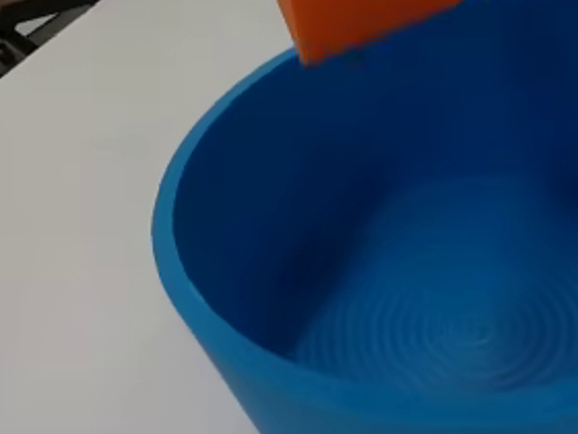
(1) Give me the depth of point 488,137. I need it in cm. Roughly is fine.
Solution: about 25 cm
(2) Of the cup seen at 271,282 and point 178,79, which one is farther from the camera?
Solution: point 178,79
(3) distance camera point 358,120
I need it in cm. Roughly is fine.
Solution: about 25 cm
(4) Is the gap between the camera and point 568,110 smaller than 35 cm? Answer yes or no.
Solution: yes
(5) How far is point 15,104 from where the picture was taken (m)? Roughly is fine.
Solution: about 0.51 m
